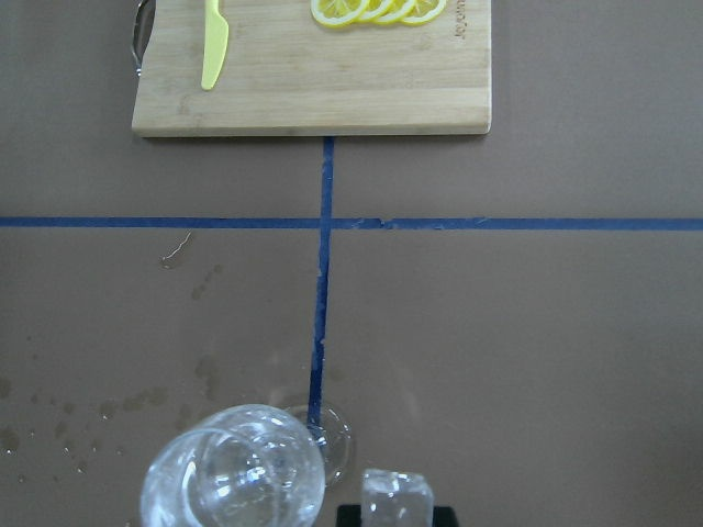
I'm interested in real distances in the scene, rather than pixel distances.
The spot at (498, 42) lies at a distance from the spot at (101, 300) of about forty-three centimetres.
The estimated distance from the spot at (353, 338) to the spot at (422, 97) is twenty-two centimetres.
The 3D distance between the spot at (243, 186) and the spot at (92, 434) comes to twenty-five centimetres.
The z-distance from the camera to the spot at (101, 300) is forty-six centimetres.
